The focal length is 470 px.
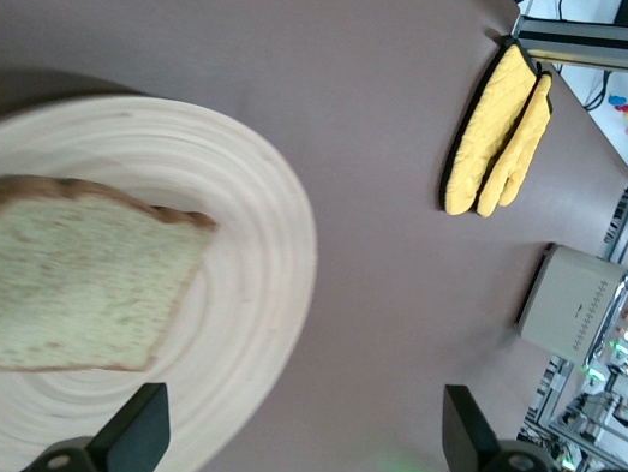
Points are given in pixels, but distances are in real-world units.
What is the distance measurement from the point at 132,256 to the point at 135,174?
0.049 m

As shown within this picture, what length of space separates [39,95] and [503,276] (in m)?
0.871

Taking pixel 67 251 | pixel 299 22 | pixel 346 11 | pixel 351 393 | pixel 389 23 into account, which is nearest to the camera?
pixel 67 251

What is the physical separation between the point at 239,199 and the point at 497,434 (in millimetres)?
1441

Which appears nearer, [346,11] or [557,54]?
[346,11]

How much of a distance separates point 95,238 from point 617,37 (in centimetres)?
56.4

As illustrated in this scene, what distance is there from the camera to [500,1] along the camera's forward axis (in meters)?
0.550

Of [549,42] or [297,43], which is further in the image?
[549,42]

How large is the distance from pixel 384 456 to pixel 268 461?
1.104ft

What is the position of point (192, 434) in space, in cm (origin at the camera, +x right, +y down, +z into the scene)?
(-10.2, 16.7, 39.4)

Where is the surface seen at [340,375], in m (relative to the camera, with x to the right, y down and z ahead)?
(0.034, 0.177, 0.590)

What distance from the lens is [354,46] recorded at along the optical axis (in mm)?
405

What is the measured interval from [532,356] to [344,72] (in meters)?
1.308

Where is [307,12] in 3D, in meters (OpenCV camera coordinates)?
(-0.004, -0.172, 0.357)

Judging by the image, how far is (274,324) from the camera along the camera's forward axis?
41.5 cm

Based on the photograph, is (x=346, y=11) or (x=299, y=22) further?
(x=346, y=11)

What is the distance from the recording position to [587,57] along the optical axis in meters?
0.527

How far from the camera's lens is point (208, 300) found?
1.235ft

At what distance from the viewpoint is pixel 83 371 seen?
1.064 feet

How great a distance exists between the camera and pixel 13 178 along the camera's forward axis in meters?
0.230

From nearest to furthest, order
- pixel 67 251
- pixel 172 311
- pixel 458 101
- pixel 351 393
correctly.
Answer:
1. pixel 67 251
2. pixel 172 311
3. pixel 458 101
4. pixel 351 393

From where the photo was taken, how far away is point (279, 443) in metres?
0.545

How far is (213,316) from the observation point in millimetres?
384
